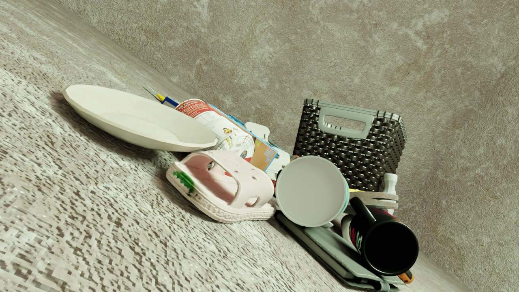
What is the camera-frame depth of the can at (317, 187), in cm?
58.8
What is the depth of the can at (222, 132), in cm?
57.6
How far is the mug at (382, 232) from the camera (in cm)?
58.6
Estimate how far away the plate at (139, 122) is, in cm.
46.4
